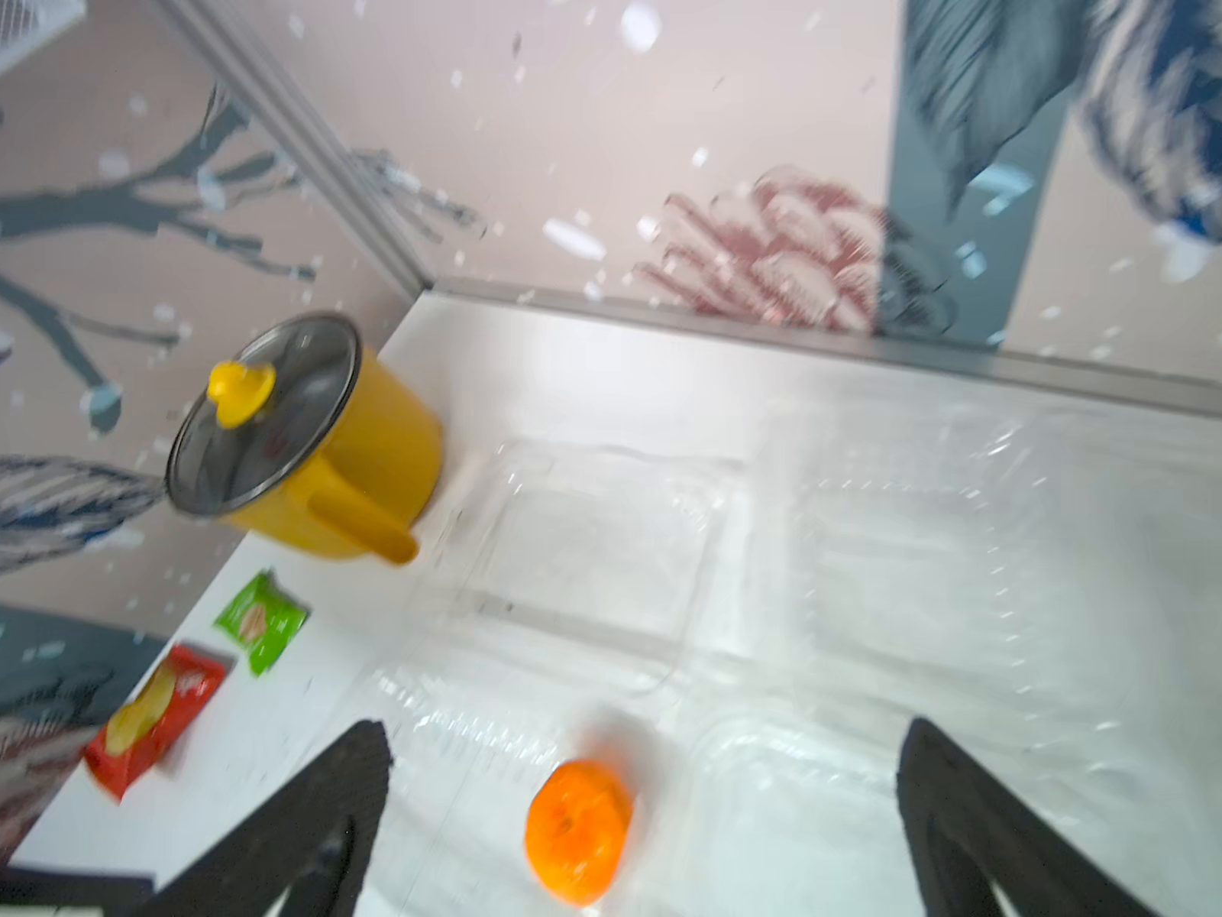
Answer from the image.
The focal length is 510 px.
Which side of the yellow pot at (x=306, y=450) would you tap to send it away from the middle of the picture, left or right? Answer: right
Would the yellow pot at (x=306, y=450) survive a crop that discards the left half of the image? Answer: no
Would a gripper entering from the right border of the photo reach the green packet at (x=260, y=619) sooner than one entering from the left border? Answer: no
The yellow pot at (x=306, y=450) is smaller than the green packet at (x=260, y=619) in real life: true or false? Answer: false
